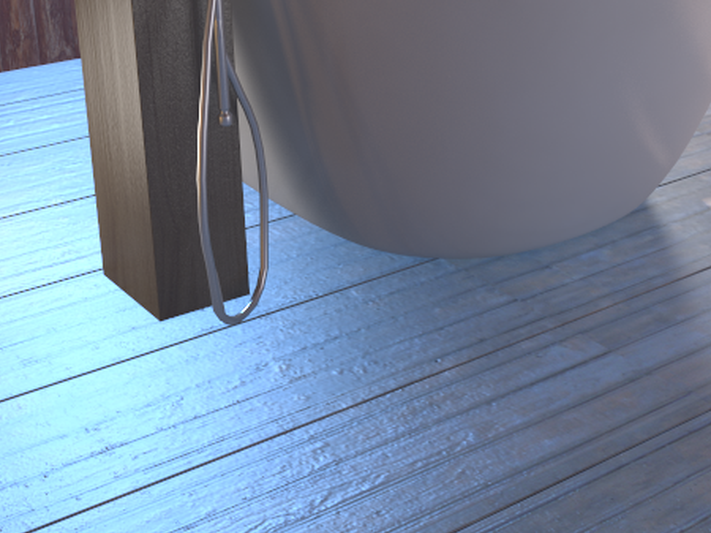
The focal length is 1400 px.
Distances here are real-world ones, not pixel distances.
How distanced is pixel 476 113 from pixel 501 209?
26cm

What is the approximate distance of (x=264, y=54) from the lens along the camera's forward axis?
2756 millimetres

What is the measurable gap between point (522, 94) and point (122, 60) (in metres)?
0.72

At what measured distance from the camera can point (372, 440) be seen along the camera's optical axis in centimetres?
232

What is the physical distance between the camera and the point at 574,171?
2705mm

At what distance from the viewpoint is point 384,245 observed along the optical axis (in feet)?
9.52

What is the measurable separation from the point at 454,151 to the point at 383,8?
1.06ft

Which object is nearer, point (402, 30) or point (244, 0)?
point (402, 30)

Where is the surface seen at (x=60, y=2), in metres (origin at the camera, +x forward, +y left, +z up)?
(4.30, 0.88, 0.80)

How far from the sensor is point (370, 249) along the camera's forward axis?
3.00m

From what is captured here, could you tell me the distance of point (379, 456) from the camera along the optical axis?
7.46 feet

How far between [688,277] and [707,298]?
0.32ft

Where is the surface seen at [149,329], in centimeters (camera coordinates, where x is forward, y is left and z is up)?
(271, 38, -11)

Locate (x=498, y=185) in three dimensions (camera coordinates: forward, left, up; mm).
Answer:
(2681, -273, 154)

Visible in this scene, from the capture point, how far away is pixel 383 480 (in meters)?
2.21

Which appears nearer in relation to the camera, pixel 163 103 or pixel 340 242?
pixel 163 103

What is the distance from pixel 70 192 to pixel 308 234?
25.0 inches

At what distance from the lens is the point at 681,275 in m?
2.81

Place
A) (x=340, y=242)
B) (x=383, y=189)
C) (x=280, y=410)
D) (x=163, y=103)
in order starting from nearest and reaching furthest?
(x=280, y=410)
(x=163, y=103)
(x=383, y=189)
(x=340, y=242)

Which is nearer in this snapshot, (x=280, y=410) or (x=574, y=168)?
(x=280, y=410)

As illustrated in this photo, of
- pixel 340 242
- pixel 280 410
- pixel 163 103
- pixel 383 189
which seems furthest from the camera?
pixel 340 242

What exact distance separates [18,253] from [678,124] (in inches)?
55.3

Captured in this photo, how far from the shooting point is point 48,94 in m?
4.06
